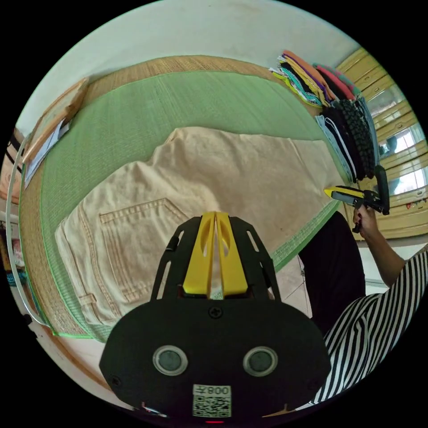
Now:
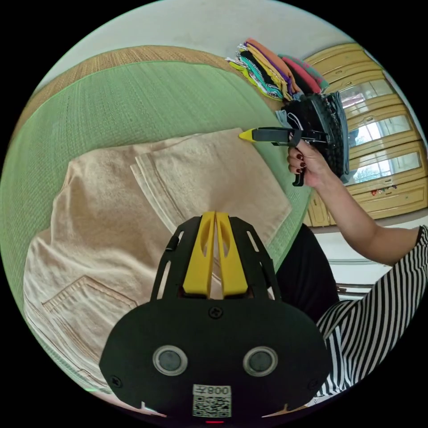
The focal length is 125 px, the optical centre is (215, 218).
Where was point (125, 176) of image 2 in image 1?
[214, 144]
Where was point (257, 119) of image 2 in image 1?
[301, 123]
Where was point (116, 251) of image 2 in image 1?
[203, 184]
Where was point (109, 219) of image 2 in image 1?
[201, 165]
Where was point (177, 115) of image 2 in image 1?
[243, 114]
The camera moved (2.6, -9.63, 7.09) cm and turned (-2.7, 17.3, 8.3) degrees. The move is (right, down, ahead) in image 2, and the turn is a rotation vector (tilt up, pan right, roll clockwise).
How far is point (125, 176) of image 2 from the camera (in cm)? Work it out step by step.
In image 1: (214, 144)
Lens distortion: too large to triangulate
Depth by eye ≈ 13.2 cm
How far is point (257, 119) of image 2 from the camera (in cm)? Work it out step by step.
In image 1: (301, 123)
Lens distortion: too large to triangulate
Depth by eye ≈ 30.3 cm
